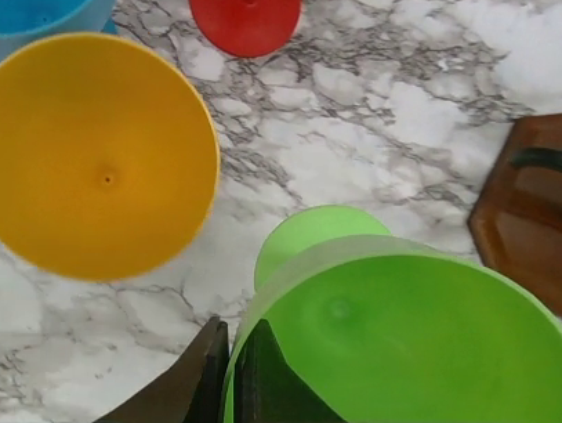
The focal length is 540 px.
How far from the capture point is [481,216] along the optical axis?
0.403 m

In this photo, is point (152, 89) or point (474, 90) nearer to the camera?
point (152, 89)

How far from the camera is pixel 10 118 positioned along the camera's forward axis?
192 millimetres

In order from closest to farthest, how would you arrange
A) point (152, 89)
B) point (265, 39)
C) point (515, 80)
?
1. point (152, 89)
2. point (265, 39)
3. point (515, 80)

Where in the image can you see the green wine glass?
(424, 353)

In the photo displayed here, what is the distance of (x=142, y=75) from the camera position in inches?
7.85

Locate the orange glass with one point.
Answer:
(93, 152)

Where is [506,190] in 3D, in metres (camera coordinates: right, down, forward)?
(0.164, -0.015, 0.403)

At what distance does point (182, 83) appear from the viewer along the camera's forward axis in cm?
18.7

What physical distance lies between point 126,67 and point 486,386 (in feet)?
0.517

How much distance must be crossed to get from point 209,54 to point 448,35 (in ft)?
0.576

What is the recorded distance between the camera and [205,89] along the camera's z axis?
35.6 cm

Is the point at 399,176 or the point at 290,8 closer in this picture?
the point at 290,8

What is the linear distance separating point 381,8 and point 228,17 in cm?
11.0

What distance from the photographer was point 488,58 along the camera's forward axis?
1.362 ft

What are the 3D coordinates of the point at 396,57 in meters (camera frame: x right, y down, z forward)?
(0.081, -0.107, 0.394)

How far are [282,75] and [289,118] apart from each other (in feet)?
0.093

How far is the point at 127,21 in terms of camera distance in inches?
13.50

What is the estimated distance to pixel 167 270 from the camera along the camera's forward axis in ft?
1.140
